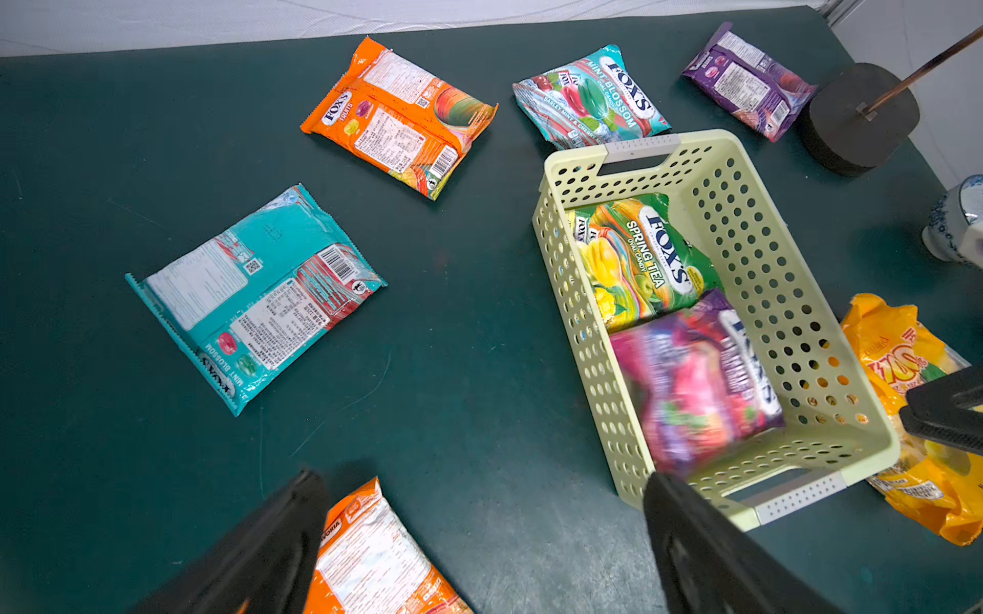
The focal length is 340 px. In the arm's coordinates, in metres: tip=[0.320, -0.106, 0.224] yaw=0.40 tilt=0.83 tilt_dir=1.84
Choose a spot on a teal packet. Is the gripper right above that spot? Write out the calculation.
Teal packet: pixel (256, 298)
Spot straight below the gripper: (451, 451)
Offset right in the picture: about -0.165 m
Offset up in the picture: about 0.112 m
Picture right, in the arm's axes = (cos(yaw), sin(yaw)) = (cos(0.40), sin(0.40)) = (0.921, 0.389)
Picture up, in the arm's axes = (-sin(yaw), cos(yaw)) = (-0.389, 0.921)
Move = offset right * picture right + offset up * picture up = -0.165 * (0.921, 0.389) + 0.112 * (-0.389, 0.921) = (-0.196, 0.039) m
Target = tip + move = (0.320, -0.106) + (-0.196, 0.039) = (0.124, -0.067) m
Distance to move = sqrt((-0.196)^2 + 0.039^2) = 0.200 m
Lined up (within 0.02 m)? 0.200 >= 0.02, so no
